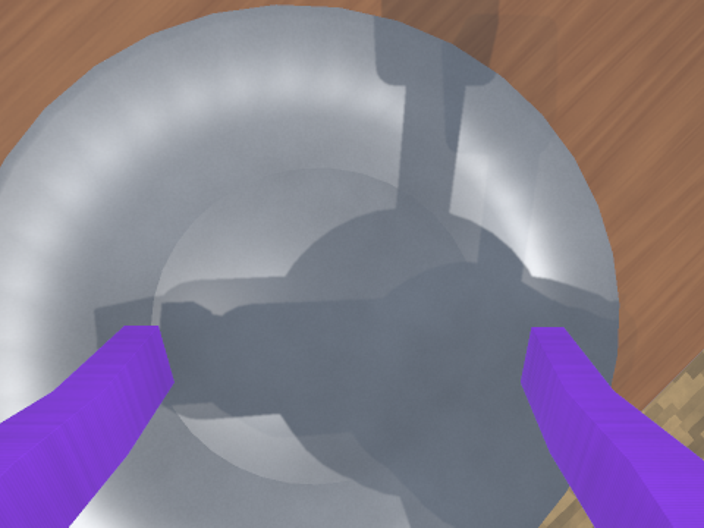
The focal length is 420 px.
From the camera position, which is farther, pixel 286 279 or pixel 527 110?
pixel 286 279

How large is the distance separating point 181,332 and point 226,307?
16mm

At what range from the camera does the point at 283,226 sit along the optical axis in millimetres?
136

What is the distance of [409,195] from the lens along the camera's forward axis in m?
0.14

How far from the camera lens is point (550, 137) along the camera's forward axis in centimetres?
11.9

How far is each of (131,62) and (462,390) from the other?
0.456 feet

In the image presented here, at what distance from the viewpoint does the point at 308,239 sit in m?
0.14

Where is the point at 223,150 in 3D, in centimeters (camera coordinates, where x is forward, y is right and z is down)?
(12.9, -3.8, -3.4)

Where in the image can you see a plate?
[295,273]

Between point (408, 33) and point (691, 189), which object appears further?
point (691, 189)

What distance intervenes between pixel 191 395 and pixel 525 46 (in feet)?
0.53

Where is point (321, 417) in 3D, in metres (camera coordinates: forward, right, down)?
(0.143, -0.010, 0.052)

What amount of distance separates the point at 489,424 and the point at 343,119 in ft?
0.37

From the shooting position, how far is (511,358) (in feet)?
0.45

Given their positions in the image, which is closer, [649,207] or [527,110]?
[527,110]

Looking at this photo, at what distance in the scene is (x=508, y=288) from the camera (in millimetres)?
136

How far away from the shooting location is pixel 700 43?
0.14 meters

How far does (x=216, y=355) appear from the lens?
0.14m
